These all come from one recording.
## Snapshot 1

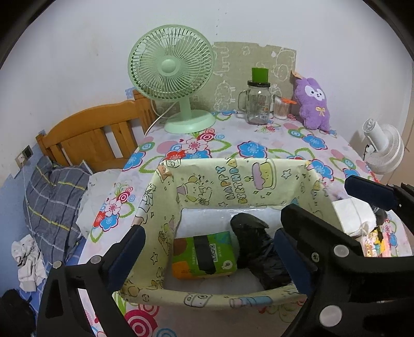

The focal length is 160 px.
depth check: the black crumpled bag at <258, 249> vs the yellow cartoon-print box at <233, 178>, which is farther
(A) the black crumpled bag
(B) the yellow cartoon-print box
B

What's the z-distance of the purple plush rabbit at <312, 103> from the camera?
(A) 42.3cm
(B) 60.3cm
A

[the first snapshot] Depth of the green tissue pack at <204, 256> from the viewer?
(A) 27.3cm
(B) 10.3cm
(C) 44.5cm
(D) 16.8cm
D

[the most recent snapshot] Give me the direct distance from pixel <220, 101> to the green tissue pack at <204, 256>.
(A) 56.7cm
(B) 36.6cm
A

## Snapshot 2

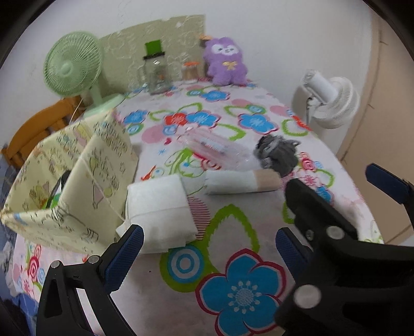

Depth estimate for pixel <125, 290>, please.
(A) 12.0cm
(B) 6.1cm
A

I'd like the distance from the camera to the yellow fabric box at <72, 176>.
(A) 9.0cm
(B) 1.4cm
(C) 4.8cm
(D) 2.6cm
A

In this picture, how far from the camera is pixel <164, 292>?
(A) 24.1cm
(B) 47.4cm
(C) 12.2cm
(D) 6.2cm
C

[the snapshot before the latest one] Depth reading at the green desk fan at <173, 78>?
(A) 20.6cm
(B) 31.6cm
B

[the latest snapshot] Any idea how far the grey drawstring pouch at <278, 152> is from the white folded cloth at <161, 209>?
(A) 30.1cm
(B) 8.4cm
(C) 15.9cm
C

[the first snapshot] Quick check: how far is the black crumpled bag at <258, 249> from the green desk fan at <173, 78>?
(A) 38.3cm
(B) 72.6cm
A

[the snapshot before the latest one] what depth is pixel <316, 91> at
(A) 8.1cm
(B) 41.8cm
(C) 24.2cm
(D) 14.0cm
B

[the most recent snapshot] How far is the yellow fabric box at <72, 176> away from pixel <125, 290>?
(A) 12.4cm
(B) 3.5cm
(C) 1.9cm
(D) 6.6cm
A

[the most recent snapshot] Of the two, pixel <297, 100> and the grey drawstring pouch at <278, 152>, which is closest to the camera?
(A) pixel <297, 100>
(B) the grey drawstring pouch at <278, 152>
B

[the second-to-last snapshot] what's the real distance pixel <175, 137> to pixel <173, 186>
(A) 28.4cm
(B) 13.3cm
A

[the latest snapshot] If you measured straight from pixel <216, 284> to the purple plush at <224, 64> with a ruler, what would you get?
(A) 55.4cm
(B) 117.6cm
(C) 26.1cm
A

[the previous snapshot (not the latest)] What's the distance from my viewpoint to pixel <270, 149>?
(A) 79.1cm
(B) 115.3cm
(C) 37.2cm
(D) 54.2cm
C

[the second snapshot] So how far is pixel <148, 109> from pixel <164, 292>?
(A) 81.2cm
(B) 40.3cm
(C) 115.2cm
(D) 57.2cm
B

